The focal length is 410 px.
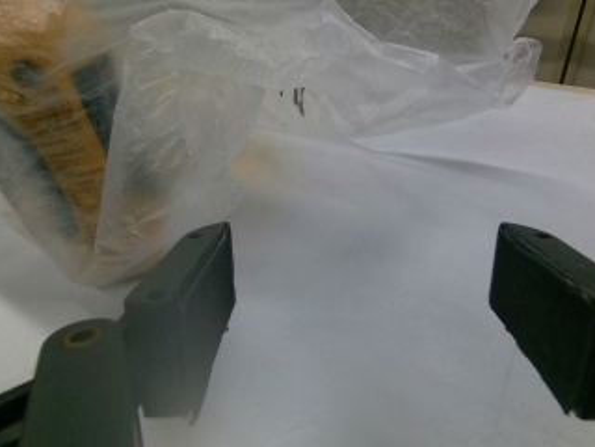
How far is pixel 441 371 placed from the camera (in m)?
0.164

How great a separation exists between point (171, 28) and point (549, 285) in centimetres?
14.3

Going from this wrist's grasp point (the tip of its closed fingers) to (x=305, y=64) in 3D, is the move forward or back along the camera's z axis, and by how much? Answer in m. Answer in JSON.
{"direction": "forward", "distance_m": 0.043}

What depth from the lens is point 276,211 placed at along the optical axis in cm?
26.8

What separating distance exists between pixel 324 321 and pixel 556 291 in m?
0.131

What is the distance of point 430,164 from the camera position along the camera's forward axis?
288 millimetres

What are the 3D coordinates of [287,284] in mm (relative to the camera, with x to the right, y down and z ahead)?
(-5, 32, 216)

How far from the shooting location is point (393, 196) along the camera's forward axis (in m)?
0.262

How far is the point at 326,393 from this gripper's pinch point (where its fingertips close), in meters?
0.083

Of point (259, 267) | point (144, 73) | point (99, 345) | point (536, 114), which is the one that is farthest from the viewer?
point (536, 114)

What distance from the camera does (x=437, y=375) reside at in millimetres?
164

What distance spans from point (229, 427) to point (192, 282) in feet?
0.358

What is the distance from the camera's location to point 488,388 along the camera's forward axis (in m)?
0.156

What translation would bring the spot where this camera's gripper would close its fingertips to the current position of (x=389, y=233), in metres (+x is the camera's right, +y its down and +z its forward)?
(0.037, 0.000, 0.124)

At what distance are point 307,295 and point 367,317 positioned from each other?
0.034 m

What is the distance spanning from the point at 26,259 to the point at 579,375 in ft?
0.955

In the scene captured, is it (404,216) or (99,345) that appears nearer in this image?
(99,345)

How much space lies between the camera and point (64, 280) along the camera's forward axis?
0.790 ft

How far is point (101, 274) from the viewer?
211 mm

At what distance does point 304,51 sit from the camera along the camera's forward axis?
0.504 feet

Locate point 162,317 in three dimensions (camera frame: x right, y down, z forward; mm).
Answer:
(-22, 16, 69)

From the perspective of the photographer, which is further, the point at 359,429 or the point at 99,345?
the point at 359,429

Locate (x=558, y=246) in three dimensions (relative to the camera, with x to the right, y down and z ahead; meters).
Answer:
(0.055, 0.005, 0.080)

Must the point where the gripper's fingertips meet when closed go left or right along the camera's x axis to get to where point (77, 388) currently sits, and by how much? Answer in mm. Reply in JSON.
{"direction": "left", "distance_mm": 47}

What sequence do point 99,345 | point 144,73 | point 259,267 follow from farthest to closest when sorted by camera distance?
point 259,267 → point 144,73 → point 99,345

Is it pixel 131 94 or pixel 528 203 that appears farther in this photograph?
pixel 528 203
